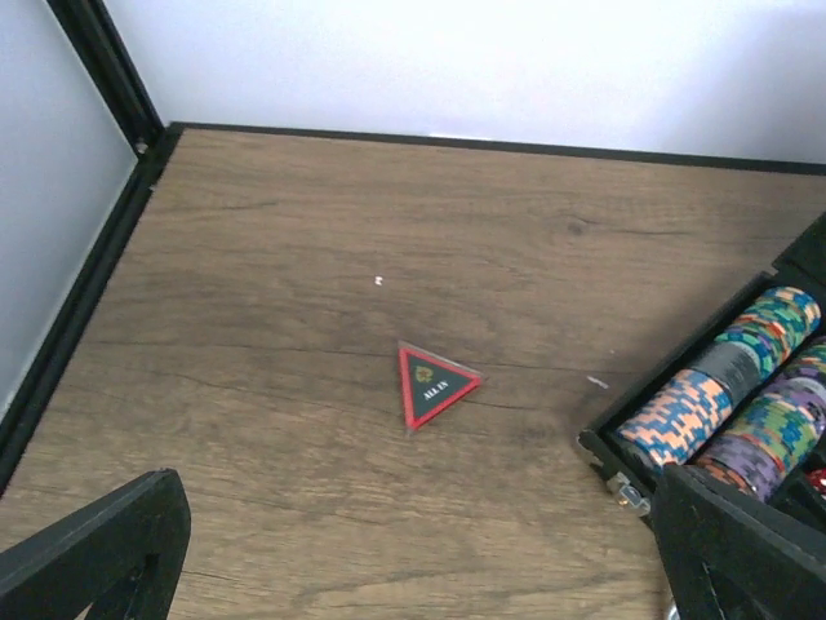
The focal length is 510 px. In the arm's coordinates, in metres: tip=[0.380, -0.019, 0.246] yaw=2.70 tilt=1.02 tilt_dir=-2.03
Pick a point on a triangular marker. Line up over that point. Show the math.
Triangular marker: at (434, 381)
Where the gripper would land: (413, 599)
Error right in the image: about 0.015 m
Error up in the image: about 0.134 m
Image right, in the arm's axes = (cos(yaw), sin(yaw)) = (cos(2.70), sin(2.70)) = (-0.904, 0.427)
Image up, in the arm's axes = (-sin(yaw), cos(yaw)) = (-0.427, -0.904)
Move = error right * image right + error up * image up = 0.015 * (-0.904, 0.427) + 0.134 * (-0.427, -0.904) = (-0.071, -0.115) m
Target = tip + move = (0.380, -0.019) + (-0.071, -0.115) = (0.309, -0.134) m
Length of the move = sqrt((-0.071)^2 + (-0.115)^2) = 0.135 m
Already lined up (within 0.02 m)? 0.135 >= 0.02, so no
